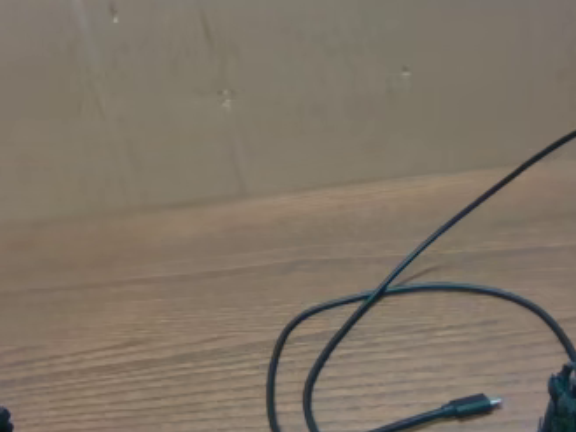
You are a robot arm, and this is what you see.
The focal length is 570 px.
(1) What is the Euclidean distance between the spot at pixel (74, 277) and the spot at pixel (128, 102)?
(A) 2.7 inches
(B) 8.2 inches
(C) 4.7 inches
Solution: (B) 8.2 inches
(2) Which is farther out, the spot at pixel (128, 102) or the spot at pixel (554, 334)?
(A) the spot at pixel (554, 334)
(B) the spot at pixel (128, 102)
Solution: (B) the spot at pixel (128, 102)
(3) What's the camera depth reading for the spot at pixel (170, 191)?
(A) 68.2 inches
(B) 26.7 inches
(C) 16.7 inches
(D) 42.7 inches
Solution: (B) 26.7 inches
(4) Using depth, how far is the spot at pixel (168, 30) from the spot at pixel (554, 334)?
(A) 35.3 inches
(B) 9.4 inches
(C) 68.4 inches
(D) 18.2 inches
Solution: (D) 18.2 inches
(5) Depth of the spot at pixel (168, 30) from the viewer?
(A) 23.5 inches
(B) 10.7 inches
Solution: (A) 23.5 inches
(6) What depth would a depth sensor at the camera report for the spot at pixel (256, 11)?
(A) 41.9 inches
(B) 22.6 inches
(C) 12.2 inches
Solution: (B) 22.6 inches
